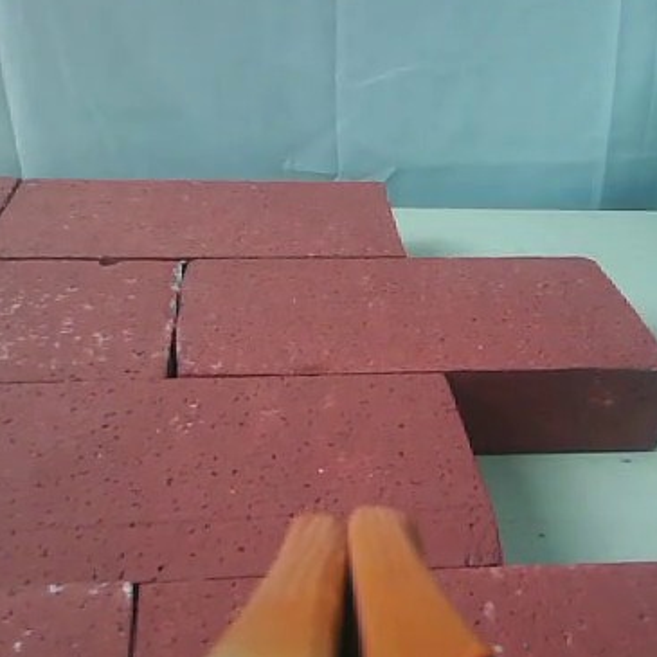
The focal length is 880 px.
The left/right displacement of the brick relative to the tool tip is 3.3 centimeters right.
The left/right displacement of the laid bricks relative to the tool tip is 7.9 centimeters left.
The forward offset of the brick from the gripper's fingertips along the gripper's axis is 32.4 centimeters.
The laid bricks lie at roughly 34.4 centimeters from the camera.
